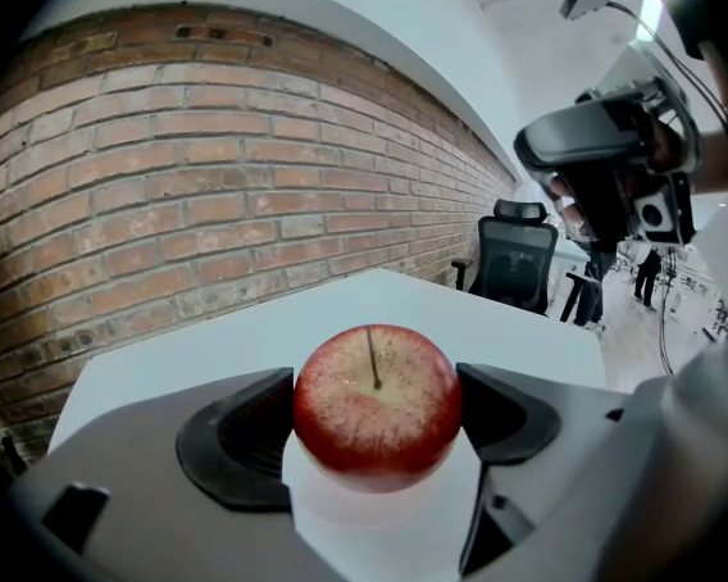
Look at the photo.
Next: the spot at (445, 436) or the spot at (556, 310), which is closer to the camera?
[A] the spot at (556, 310) [B] the spot at (445, 436)
=> B
Work out how far the spot at (232, 187) is from the camera's viewpoint.
[A] 312 mm [B] 218 mm
=> A
Taking depth into account, what's the distance between the red apple @ (377, 404) and the spot at (232, 187)?
[A] 736 mm [B] 431 mm
=> B
How much extra depth does the spot at (463, 299) have over the red apple @ (377, 404)?
[A] 319 mm [B] 2498 mm [C] 1258 mm [D] 633 mm
=> A
